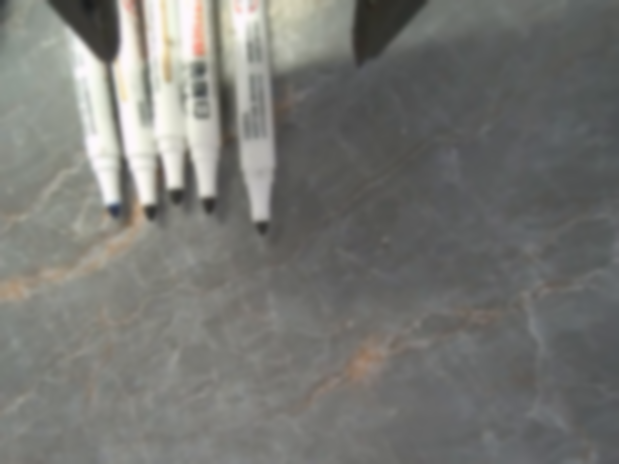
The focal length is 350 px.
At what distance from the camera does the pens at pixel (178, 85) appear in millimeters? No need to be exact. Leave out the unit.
137

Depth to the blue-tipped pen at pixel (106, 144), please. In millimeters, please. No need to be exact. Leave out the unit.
131

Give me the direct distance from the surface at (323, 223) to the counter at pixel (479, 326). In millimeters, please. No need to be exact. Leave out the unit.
69

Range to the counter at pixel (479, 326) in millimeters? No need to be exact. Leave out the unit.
147

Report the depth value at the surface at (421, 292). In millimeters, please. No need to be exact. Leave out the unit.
147

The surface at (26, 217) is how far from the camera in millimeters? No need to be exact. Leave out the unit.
142

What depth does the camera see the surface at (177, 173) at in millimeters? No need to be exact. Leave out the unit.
138

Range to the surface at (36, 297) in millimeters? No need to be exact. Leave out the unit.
144

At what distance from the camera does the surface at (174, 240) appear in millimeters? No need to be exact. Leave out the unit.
144

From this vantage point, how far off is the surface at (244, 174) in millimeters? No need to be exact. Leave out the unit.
142

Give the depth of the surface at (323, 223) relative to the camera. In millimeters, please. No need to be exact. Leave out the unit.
145

